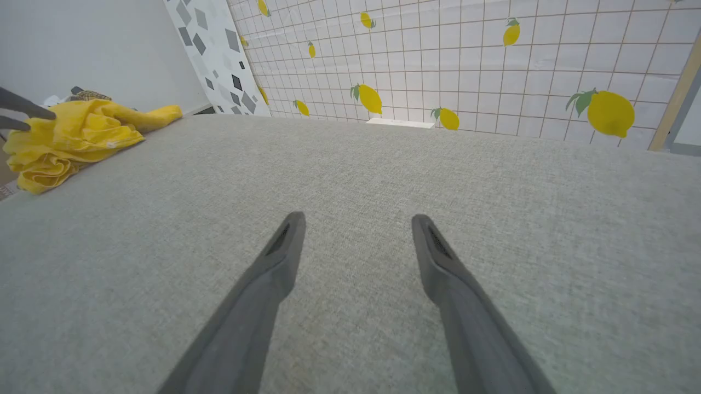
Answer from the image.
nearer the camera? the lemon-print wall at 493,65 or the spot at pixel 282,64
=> lemon-print wall at 493,65
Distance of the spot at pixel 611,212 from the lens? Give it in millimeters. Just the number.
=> 125
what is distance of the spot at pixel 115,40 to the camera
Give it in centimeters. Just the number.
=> 141.9
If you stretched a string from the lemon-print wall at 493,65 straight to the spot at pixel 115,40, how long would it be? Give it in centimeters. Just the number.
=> 189.2
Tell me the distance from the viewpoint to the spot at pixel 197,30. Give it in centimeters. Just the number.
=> 120.9
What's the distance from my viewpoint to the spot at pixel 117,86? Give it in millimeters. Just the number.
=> 1490
